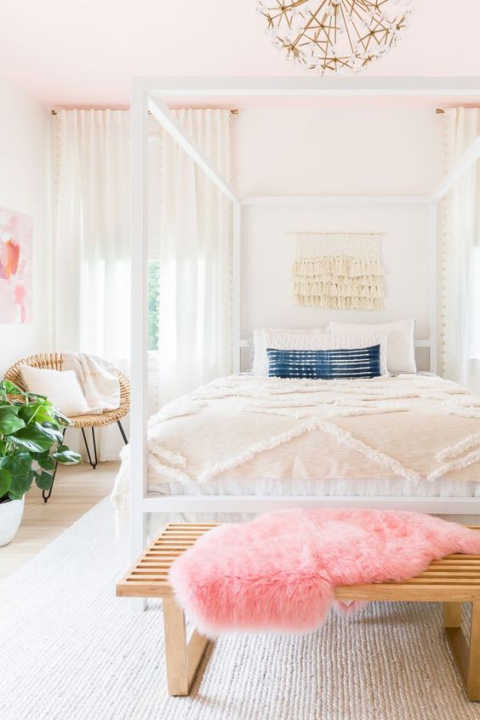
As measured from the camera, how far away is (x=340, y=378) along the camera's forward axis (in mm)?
3758

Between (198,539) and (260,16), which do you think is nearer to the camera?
(198,539)

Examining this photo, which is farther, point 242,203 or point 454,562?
point 242,203

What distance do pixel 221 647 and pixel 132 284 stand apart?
47.0 inches

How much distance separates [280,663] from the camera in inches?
75.8

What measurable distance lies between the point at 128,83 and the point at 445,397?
112 inches

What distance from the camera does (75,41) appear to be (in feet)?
11.7

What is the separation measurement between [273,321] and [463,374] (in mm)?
1341

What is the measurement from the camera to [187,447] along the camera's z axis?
2.34 metres

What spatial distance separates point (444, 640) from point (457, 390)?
1304 millimetres

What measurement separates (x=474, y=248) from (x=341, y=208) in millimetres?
938

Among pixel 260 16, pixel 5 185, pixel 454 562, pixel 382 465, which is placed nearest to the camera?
pixel 454 562

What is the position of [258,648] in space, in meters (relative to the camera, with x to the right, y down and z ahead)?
(0.06, 0.87, 2.02)

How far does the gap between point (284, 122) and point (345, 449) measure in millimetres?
3104

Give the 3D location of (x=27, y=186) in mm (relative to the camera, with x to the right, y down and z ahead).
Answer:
(-1426, -1163, 4461)

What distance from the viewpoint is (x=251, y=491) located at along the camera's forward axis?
7.61ft

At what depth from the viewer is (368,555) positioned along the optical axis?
1.74 m

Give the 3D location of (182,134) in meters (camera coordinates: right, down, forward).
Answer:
(-0.26, -1.01, 2.97)

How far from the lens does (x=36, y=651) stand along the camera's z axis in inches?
78.8

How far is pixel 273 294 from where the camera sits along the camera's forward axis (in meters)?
4.74

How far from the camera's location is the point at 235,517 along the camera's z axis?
7.60ft

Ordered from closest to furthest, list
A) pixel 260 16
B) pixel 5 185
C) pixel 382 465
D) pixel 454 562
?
pixel 454 562, pixel 382 465, pixel 260 16, pixel 5 185

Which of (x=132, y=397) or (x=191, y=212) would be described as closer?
(x=132, y=397)
